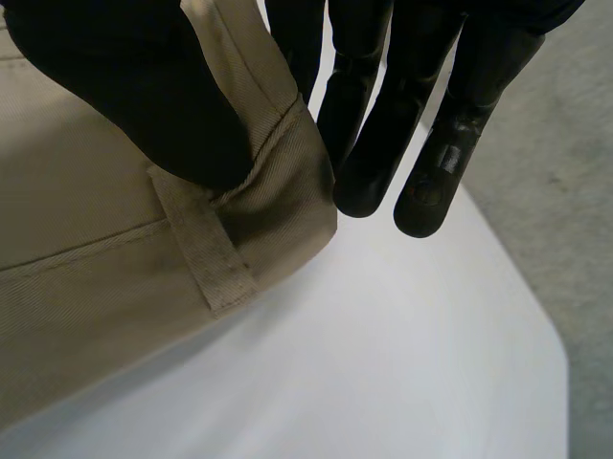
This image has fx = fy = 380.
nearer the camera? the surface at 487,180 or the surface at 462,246 The surface at 462,246
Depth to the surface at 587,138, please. 0.48 m
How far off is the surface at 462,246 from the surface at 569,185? 0.19 m
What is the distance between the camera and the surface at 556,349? 0.55 m
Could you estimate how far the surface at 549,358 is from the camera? 0.51 m
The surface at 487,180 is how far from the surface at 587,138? 0.13 m
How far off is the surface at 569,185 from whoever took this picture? 0.51 m
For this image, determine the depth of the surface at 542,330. 0.54 m
